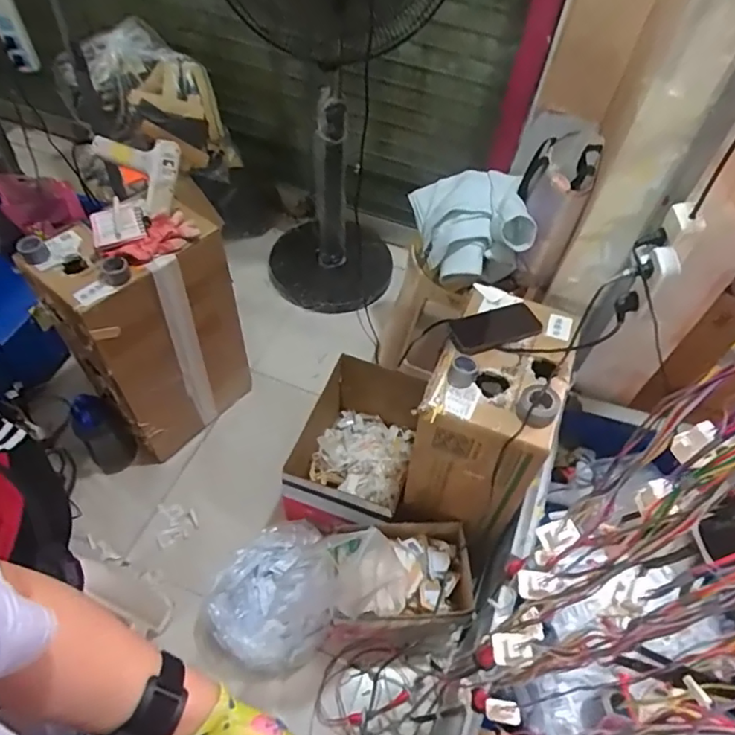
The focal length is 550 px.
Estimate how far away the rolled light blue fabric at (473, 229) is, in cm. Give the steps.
Edges: (422, 255), (534, 219)
Actual span across the view ~ 26.1 cm
Span in pixels = sqrt((534 - 422)**2 + (255 - 219)**2) = 118 px
Depth = focal length * actual span / span in pixels = 550 * 26.1 / 118 = 121.7 cm
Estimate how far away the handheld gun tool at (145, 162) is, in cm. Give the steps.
Edges: (91, 149), (180, 150)
Actual span across the view ~ 17.9 cm
Span in pixels = sqrt((180 - 91)**2 + (150 - 149)**2) = 89 px
Depth = focal length * actual span / span in pixels = 550 * 17.9 / 89 = 110.6 cm
